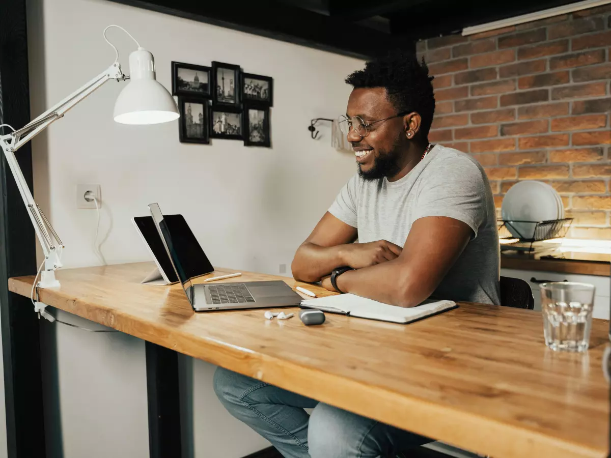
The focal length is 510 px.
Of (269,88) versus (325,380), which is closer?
(325,380)

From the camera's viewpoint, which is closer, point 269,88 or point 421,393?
point 421,393

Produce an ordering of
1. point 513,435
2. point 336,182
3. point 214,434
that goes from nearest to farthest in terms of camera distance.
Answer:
point 513,435 < point 214,434 < point 336,182

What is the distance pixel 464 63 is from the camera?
10.2 ft

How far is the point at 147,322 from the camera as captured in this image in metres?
1.12

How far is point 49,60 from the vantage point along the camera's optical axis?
1854mm

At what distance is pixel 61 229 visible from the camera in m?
1.89

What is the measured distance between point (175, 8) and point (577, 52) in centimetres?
204

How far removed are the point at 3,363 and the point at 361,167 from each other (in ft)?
4.63

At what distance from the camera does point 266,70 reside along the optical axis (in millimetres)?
2545

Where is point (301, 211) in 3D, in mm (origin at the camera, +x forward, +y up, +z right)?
(2740, 94, -23)

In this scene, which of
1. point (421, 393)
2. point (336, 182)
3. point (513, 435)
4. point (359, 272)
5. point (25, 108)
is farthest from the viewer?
point (336, 182)

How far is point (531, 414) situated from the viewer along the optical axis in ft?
1.98

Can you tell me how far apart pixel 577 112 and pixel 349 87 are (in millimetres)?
1214

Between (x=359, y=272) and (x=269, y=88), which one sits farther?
(x=269, y=88)

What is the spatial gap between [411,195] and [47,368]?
1.44m

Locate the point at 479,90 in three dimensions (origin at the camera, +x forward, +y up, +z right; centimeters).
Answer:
(305, 82, 103)

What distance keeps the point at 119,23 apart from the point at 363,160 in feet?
3.76

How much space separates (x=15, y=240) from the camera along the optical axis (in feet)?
5.72

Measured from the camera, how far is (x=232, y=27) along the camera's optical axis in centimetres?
239

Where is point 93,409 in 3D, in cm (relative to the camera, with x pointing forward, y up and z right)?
(198, -70, -82)

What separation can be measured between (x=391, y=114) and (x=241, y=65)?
108cm

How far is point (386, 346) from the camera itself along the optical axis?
0.90 metres
